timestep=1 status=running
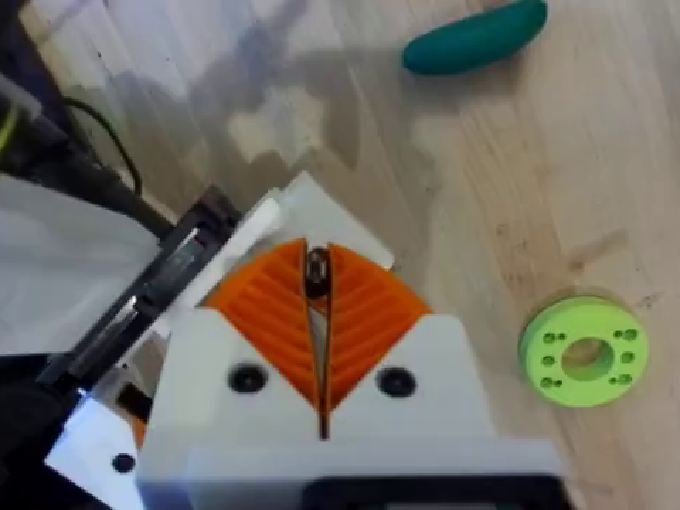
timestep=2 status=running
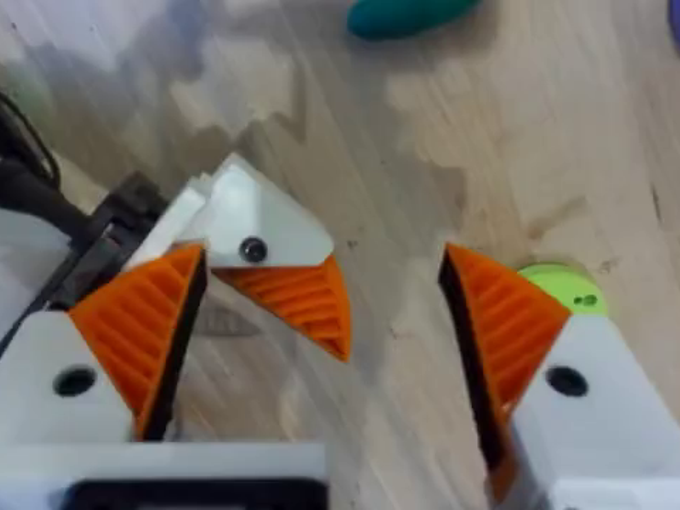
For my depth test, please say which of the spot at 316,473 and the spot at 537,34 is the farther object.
spot at 537,34
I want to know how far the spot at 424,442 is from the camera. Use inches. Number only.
18.1
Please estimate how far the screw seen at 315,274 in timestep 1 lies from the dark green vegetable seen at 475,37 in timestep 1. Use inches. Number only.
8.5
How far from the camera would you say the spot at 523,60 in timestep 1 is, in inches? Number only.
13.8
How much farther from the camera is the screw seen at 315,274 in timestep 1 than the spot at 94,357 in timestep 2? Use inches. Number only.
2.4
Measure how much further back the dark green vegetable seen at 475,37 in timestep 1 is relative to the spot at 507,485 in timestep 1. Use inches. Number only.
8.8
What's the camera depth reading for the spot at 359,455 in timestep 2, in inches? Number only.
18.1
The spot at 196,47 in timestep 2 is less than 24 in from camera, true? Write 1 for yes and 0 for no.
1
